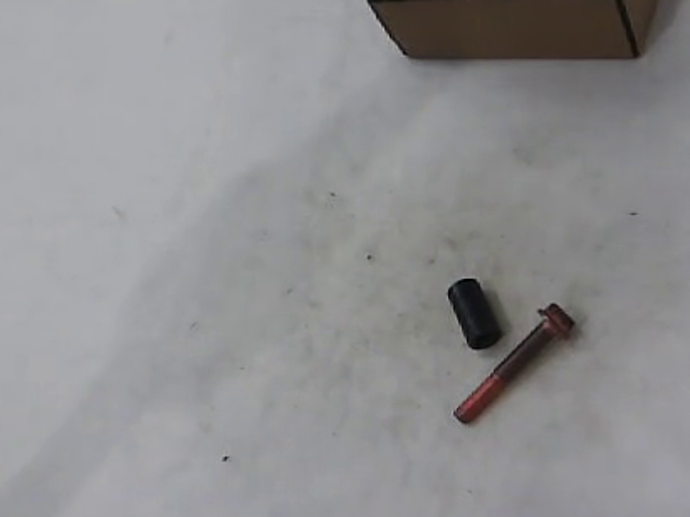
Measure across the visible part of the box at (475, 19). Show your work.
Physical size ≈ 15.7 cm
Opposite edges: (376, 19), (653, 19)
Size in the image = 653 - 376 = 277 px
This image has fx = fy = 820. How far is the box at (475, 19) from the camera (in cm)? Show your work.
Depth = focal length * physical size / size in the image = 820 * 15.7 / 277 = 46.5 cm
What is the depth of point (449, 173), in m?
0.468
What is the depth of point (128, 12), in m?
0.641
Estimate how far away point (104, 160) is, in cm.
58.9
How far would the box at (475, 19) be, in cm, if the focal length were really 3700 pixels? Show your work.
Depth = focal length * physical size / size in the image = 3700 * 15.7 / 277 = 209.7 cm
